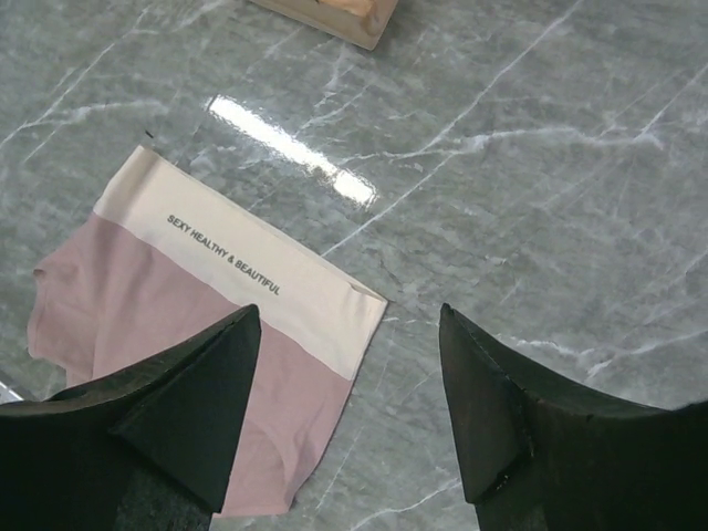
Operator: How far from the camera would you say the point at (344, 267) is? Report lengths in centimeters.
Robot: 39.1 cm or so.
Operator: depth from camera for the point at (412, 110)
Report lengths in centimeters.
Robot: 38.5 cm from the camera.
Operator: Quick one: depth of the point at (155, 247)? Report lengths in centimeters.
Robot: 41.3 cm, roughly.
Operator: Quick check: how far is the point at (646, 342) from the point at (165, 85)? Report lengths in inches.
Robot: About 19.3 in apart.
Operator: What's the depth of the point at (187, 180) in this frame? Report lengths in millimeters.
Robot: Roughly 409 mm.
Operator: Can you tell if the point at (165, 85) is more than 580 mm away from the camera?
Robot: no
